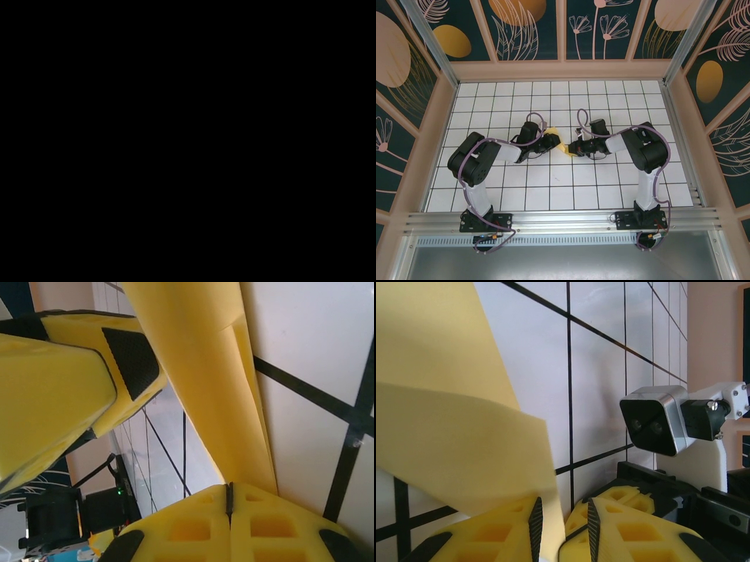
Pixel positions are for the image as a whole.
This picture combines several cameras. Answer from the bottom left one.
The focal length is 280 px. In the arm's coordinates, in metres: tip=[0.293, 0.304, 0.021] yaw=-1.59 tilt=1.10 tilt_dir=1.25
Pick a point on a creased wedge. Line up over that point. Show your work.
Creased wedge: at (203, 350)
Spot straight below the gripper: (258, 491)
Error right in the picture ≈ -0.007 m
Error up in the picture ≈ 0.049 m
Picture right, in the arm's axes = (cos(yaw), sin(yaw)) = (cos(-1.59), sin(-1.59)) = (-0.019, -1.000)
Picture up, in the arm's axes = (-sin(yaw), cos(yaw)) = (1.000, -0.019)
Move = error right * picture right + error up * picture up = -0.007 * (-0.019, -1.000) + 0.049 * (1.000, -0.019) = (0.049, 0.006) m
Goal = tip + move = (0.293, 0.304) + (0.049, 0.006) = (0.342, 0.310) m
Distance to move = sqrt(0.049^2 + 0.006^2) = 0.049 m
Lined up already (within 0.02 m)? 0.049 >= 0.02, so no
